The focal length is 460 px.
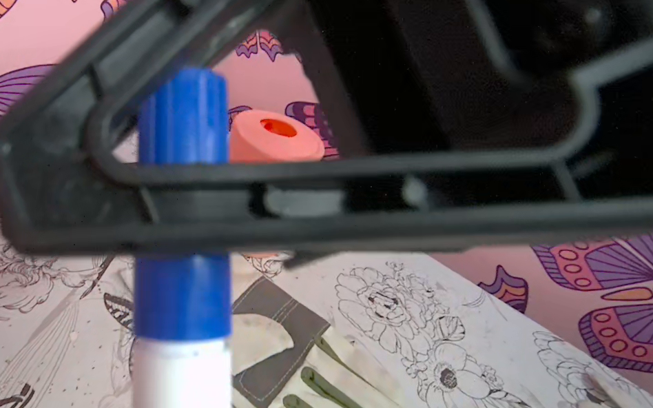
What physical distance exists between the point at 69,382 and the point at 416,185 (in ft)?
1.108

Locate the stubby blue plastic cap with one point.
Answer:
(181,299)

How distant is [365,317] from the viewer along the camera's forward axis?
19.86 inches

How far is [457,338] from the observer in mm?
540

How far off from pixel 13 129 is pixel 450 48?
5.6 cm

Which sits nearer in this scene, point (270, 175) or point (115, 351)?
point (270, 175)

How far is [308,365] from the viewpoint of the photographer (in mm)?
411

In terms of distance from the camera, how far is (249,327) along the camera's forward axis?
413 mm

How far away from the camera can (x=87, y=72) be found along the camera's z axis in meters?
0.049

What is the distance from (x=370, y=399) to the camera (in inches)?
16.11

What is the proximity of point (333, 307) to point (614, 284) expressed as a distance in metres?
0.317

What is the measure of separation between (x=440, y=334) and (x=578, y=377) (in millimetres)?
142

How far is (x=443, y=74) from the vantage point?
0.231 feet

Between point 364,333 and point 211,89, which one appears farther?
point 364,333

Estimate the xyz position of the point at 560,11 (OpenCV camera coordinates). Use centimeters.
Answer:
(2.5, -2.1, 6.4)

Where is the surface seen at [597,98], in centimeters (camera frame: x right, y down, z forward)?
(2.8, -1.1, 6.3)

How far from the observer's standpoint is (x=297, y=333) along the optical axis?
0.432 metres

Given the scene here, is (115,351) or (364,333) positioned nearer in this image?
(115,351)
